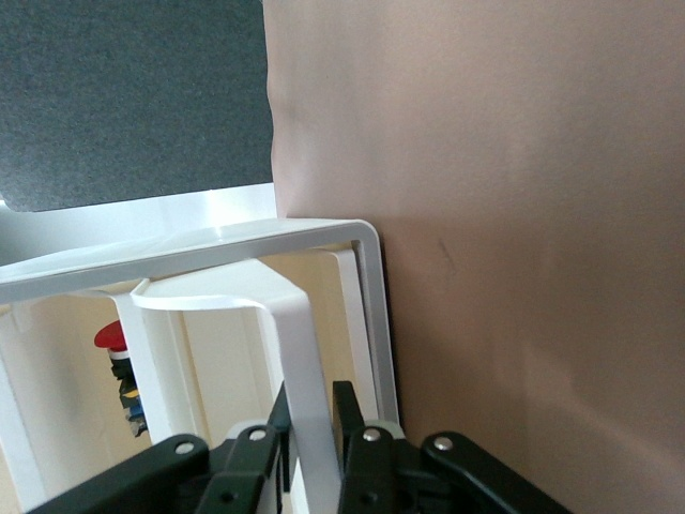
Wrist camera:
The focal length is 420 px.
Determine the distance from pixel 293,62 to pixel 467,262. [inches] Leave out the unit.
13.2

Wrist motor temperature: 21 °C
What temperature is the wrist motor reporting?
21 °C

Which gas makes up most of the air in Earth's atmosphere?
Nitrogen

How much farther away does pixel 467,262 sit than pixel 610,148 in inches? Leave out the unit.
3.0

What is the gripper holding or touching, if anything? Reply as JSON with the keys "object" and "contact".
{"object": "white plastic strip or edge", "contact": "between the fingers, firm grip not certain"}

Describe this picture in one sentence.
A black two-fingered gripper reaches over a white plastic container with a grey rim, which has a red-topped item inside and sits beside a brownish-pink surface and a dark grey panel.

